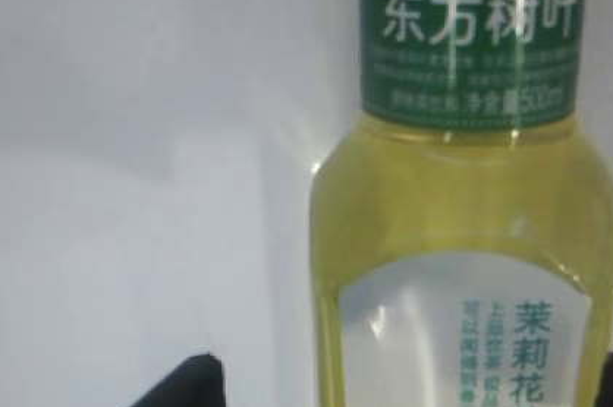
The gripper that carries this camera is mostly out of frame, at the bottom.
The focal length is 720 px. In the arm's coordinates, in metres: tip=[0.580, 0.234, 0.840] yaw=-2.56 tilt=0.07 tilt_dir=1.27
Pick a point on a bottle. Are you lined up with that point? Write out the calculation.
Bottle: at (464, 328)
Going straight down, the gripper lands at: (414, 373)
Error right in the picture ≈ 0.009 m
Error up in the picture ≈ 0.010 m
Picture right, in the arm's axes = (cos(yaw), sin(yaw)) = (cos(-2.56), sin(-2.56)) = (-0.836, -0.549)
Picture up, in the arm's axes = (-sin(yaw), cos(yaw)) = (0.549, -0.836)
Move = error right · picture right + error up · picture up = 0.009 · (-0.836, -0.549) + 0.010 · (0.549, -0.836) = (-0.002, -0.013) m
New position = tip + move = (0.580, 0.234) + (-0.002, -0.013) = (0.578, 0.221) m
Length of the move = √((-0.002)² + (-0.013)²) = 0.013 m
Lined up (within 0.02 m)? 0.013 < 0.02, so yes
